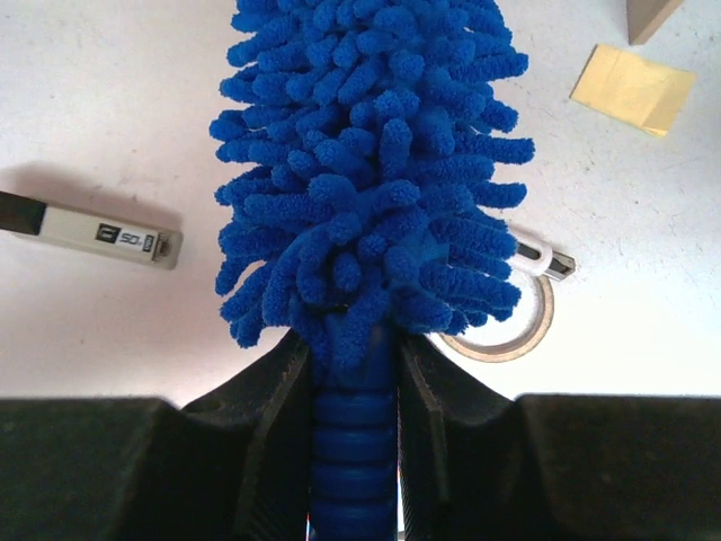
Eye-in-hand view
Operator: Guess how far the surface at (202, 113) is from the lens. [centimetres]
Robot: 37.2 cm.
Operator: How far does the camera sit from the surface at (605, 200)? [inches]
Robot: 13.4 in.
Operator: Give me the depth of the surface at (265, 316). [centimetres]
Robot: 11.8 cm.
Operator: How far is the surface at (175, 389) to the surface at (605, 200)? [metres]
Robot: 0.369 m.
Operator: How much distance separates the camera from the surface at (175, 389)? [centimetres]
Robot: 34.8 cm.
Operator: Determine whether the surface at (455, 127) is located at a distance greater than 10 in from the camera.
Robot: No.
